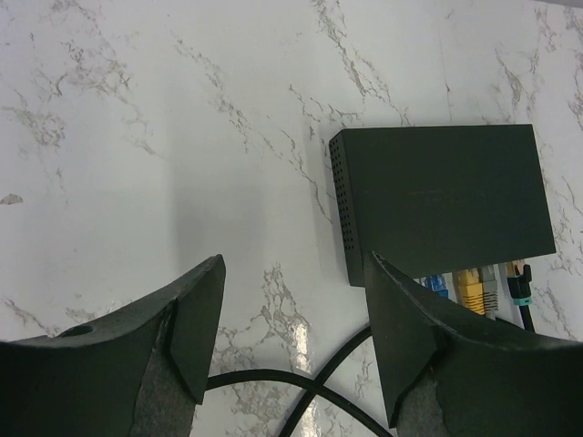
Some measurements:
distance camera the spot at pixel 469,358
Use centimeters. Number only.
6.1
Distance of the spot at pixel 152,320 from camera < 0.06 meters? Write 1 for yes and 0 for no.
0
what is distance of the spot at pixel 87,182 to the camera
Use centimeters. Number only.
20.3
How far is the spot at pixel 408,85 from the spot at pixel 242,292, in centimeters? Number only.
19.7
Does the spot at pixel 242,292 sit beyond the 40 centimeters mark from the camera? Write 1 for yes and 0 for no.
0
